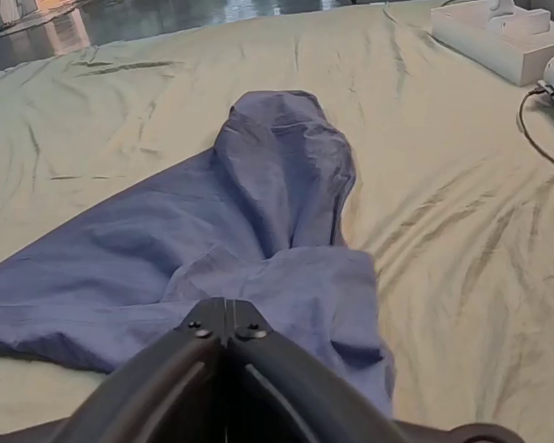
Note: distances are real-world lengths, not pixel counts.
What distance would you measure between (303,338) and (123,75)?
0.784m

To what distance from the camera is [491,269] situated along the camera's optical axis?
0.331 m

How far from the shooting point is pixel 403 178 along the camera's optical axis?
43.7cm

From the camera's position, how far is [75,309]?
1.089 ft

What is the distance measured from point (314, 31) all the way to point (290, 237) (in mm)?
682

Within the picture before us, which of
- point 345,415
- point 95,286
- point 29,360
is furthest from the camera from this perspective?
point 95,286

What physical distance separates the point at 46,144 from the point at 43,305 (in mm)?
400

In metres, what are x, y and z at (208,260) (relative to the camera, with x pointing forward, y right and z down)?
(0.349, -0.063, 0.037)

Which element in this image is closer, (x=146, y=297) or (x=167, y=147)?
(x=146, y=297)

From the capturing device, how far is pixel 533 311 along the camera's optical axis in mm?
292

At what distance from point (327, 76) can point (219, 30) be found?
0.491m

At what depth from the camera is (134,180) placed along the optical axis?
49.2 cm

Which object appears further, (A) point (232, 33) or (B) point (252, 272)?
(A) point (232, 33)

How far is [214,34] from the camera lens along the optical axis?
3.085ft

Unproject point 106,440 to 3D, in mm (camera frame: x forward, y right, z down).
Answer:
(56, -28, 41)

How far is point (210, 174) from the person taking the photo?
47.9cm

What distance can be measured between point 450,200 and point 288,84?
37.8 centimetres

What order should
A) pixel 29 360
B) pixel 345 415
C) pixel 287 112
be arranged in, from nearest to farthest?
1. pixel 345 415
2. pixel 29 360
3. pixel 287 112

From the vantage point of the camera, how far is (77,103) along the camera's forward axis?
72.1 centimetres

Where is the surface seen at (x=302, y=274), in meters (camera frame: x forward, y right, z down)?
(0.324, 0.023, 0.046)

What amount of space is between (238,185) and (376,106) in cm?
27.5

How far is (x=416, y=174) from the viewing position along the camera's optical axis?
17.32 inches

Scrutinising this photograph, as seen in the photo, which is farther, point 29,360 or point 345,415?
point 29,360
